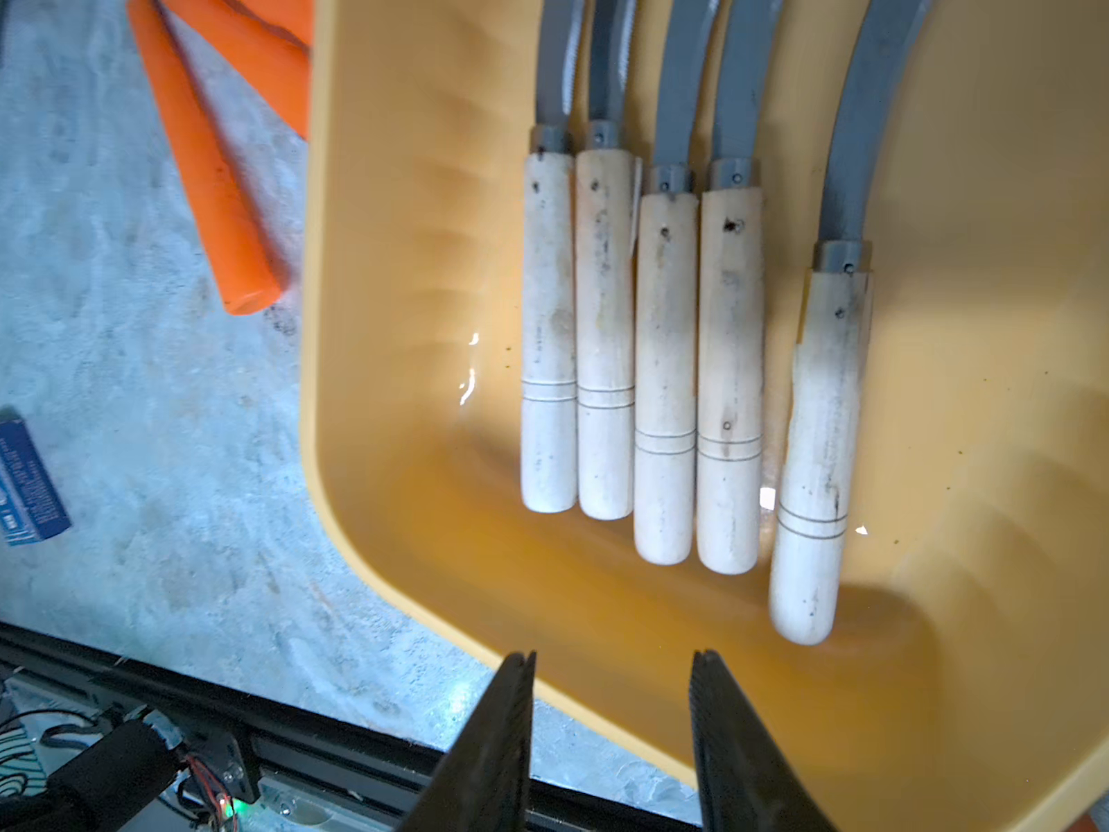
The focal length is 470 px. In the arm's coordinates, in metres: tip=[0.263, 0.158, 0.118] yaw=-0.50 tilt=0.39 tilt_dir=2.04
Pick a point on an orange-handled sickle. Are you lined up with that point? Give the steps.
Orange-handled sickle: pixel (223, 212)
Spot straight below the gripper: (680, 498)
Gap right in the image ≈ -0.232 m
Gap up in the image ≈ 0.103 m
Image right, in the arm's axes = (cos(yaw), sin(yaw)) = (cos(-0.50), sin(-0.50)) = (0.878, -0.479)
Image up, in the arm's axes = (-sin(yaw), cos(yaw)) = (0.479, 0.878)
Move = gap right × image right + gap up × image up = -0.232 × (0.878, -0.479) + 0.103 × (0.479, 0.878) = (-0.154, 0.202) m
Goal = tip + move = (0.263, 0.158) + (-0.154, 0.202) = (0.109, 0.360) m
Length of the move = √((-0.154)² + 0.202²) = 0.254 m
Lined up (within 0.02 m)? 0.254 ≥ 0.02, so no
